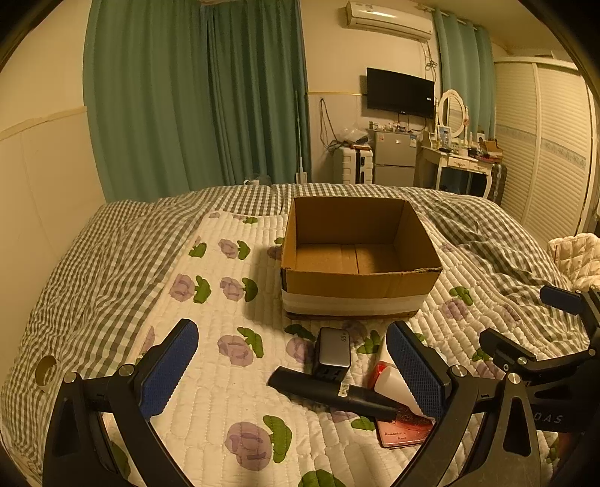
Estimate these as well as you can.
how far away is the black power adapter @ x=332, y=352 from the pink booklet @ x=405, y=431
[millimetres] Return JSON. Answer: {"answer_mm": 135}
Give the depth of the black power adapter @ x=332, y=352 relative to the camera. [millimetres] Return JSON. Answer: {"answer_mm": 261}
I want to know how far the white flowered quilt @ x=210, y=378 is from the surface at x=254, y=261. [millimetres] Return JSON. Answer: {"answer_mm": 253}
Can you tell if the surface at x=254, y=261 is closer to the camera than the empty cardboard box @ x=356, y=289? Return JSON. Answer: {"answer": false}
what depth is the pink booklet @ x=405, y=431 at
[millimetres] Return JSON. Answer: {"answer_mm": 169}
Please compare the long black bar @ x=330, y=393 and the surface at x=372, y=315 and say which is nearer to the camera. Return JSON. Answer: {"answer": "long black bar @ x=330, y=393"}
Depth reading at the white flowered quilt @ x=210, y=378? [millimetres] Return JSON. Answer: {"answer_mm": 194}
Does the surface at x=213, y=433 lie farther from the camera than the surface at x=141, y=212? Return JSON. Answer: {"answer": false}
